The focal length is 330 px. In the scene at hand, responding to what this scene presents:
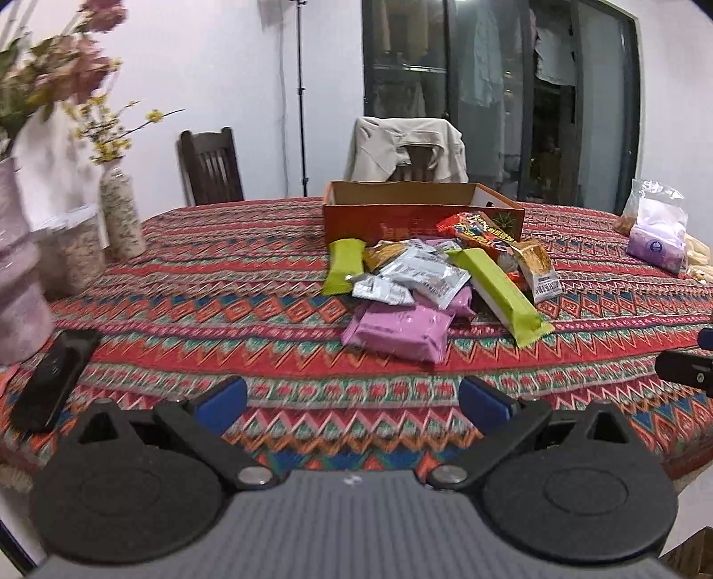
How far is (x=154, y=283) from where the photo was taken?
41.7 cm

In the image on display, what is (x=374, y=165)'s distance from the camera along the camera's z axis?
137.6 centimetres

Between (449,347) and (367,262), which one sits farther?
(367,262)

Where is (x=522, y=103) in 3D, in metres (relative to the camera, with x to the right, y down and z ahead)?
(1.210, -1.390, 1.871)

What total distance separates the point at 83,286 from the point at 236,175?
37.28 inches

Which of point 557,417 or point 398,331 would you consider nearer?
point 557,417

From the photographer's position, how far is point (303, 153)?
6.051ft

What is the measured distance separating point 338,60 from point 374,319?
1979 millimetres

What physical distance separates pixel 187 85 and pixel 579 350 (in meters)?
1.200

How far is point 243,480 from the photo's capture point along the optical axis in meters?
0.057

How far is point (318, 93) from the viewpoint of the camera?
170.8 centimetres

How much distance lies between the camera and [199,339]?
0.306 m

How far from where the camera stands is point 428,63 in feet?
6.561

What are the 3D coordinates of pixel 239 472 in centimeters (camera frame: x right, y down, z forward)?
(-2.4, 3.7, 6.0)

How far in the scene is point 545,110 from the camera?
101.98 inches

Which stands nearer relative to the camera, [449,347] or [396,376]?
[396,376]

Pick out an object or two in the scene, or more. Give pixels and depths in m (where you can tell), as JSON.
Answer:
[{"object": "open orange cardboard box", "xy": [419, 214], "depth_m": 0.478}, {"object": "noodle packet", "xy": [542, 272], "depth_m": 0.362}, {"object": "red bag", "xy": [481, 232], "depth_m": 0.430}, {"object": "patterned tablecloth", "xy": [223, 312], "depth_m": 0.349}, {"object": "black phone", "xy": [54, 379]}, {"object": "purple tissue pack", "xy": [655, 245]}]

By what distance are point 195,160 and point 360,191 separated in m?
0.571
